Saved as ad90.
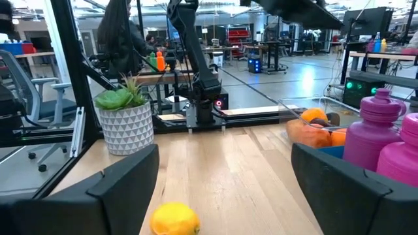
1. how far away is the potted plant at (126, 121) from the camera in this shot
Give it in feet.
~1.7 ft
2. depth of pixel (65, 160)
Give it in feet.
~1.8 ft
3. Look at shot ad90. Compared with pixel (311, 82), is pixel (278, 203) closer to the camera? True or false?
true
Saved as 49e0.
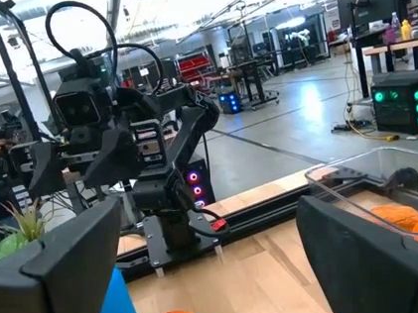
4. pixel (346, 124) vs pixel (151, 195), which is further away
pixel (346, 124)
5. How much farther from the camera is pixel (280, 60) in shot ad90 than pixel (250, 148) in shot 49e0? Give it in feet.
7.9 ft
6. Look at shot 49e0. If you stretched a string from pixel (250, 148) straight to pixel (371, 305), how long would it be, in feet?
~13.0 ft
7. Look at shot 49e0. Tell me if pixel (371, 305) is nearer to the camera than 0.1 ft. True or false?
false
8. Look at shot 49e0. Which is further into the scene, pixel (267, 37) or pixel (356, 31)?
pixel (267, 37)
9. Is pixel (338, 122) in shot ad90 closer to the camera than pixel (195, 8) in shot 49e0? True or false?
true
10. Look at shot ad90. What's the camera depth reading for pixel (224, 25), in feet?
~18.0 ft
